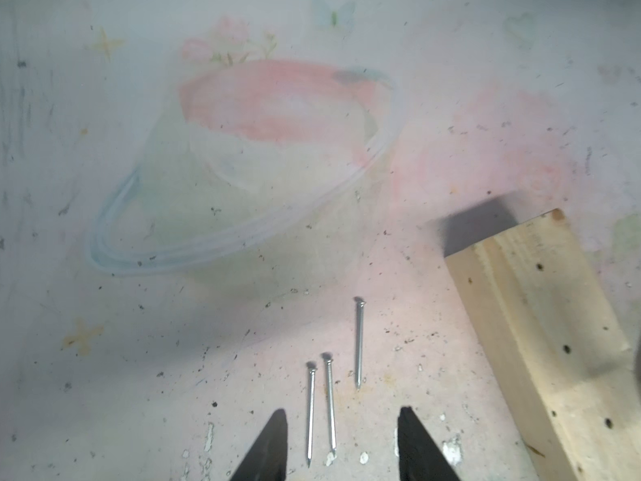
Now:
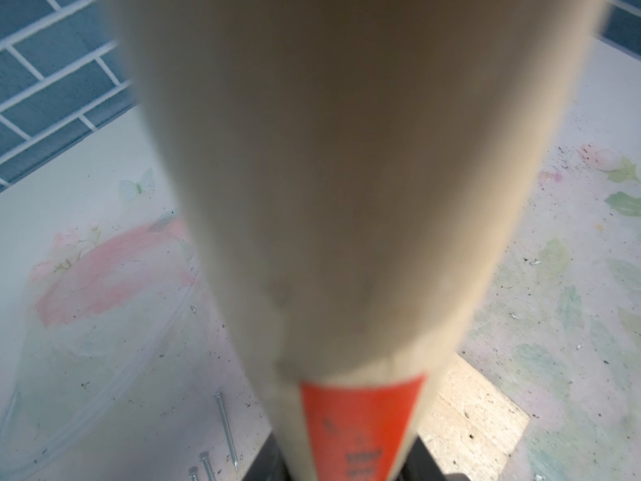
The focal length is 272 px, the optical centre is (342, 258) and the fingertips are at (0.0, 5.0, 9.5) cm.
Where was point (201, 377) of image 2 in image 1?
[346, 274]
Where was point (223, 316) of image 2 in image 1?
[388, 222]
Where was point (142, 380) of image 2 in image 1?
[281, 241]
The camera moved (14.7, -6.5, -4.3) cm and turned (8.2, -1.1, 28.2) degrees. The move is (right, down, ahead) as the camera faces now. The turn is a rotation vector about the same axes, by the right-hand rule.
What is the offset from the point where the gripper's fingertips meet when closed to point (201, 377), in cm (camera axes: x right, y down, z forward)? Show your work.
Same point in image 1: (346, 274)
Lens distortion: small
Corrected for the turn = (346, 274) rotated by (-8.2, 1.1, -28.2) degrees = (368, 307)
Disparity in x = 368 − 201 = 167 px
Pixels from centre = 368 − 342 = 26 px
Depth = (focal length × move right − pixels from centre × move ahead) / disparity = (272 × 14.7 − 26 × (-4.3)) / 167 = (3998.4 − (-111.8)) / 167 = 4110.2 / 167 = 24.6 cm
Right of the camera ≈ -12.7 cm
Down from the camera ≈ 10.0 cm
Offset = (right, down, depth) − fingertips = (-12.7, 10.0, 24.6) − (0.0, 5.0, 9.5) = (-12.7, 5.0, 15.1) cm
Between the fingers? no
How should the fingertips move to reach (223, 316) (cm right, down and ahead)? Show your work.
Same point in image 1: (388, 222)
Lens distortion: small
Corrected for the turn = (388, 222) rotated by (-8.2, 1.1, -28.2) degrees = (380, 241)
Disparity in x = 380 − 223 = 157 px
Pixels from centre = 380 − 342 = 38 px
Depth = (focal length × move right − pixels from centre × move ahead) / disparity = (272 × 14.7 − 38 × (-4.3)) / 157 = (3998.4 − (-163.4)) / 157 = 4161.8 / 157 = 26.5 cm
Right of the camera ≈ -11.5 cm
Down from the camera ≈ 5.3 cm
Offset = (right, down, depth) − fingertips = (-11.5, 5.3, 26.5) − (0.0, 5.0, 9.5) = (-11.5, 0.3, 17.0) cm
Between the fingers? no
